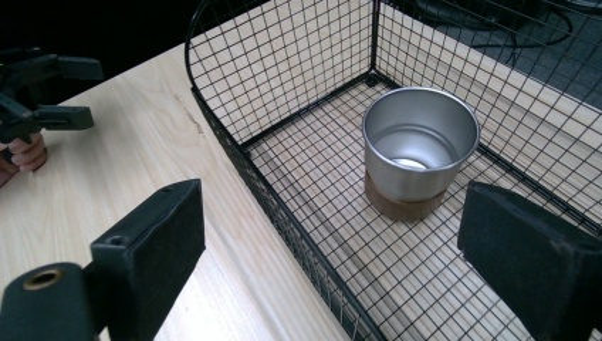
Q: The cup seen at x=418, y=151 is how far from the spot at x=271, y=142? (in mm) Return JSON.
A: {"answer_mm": 153}
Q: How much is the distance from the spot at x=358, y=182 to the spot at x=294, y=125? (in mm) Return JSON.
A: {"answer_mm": 102}
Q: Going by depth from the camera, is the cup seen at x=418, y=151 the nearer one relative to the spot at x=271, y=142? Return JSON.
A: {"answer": true}
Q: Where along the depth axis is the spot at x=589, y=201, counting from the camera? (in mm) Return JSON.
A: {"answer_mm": 258}
